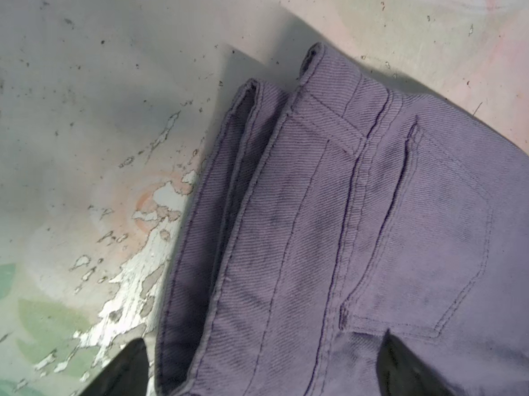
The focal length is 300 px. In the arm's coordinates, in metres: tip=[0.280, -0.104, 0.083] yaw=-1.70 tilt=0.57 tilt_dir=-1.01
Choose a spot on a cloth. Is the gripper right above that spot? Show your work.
Cloth: at (370, 216)
Going straight down, the gripper lands at: (215, 262)
Offset right in the picture ~ 0.091 m
Offset up in the picture ~ 0.011 m
Picture right, in the arm's axes = (cos(yaw), sin(yaw)) = (cos(-1.70), sin(-1.70)) = (-0.129, -0.992)
Picture up, in the arm's axes = (-sin(yaw), cos(yaw)) = (0.992, -0.129)
Move = offset right * picture right + offset up * picture up = 0.091 * (-0.129, -0.992) + 0.011 * (0.992, -0.129) = (-0.001, -0.092) m
Goal = tip + move = (0.280, -0.104) + (-0.001, -0.092) = (0.279, -0.196) m
Distance to move = sqrt((-0.001)**2 + (-0.092)**2) = 0.092 m
Lined up (within 0.02 m)? 0.092 >= 0.02, so no
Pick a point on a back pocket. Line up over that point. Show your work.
Back pocket: at (427, 263)
Going straight down, the gripper lands at: (215, 262)
Offset right in the picture ~ 0.145 m
Offset up in the picture ~ -0.027 m
Picture right, in the arm's axes = (cos(yaw), sin(yaw)) = (cos(-1.70), sin(-1.70)) = (-0.129, -0.992)
Picture up, in the arm's axes = (-sin(yaw), cos(yaw)) = (0.992, -0.129)
Move = offset right * picture right + offset up * picture up = 0.145 * (-0.129, -0.992) + (-0.027) * (0.992, -0.129) = (-0.045, -0.140) m
Goal = tip + move = (0.280, -0.104) + (-0.045, -0.140) = (0.235, -0.244) m
Distance to move = sqrt((-0.045)**2 + (-0.140)**2) = 0.147 m
Lined up to begin with (within 0.02 m)? 0.147 >= 0.02, so no
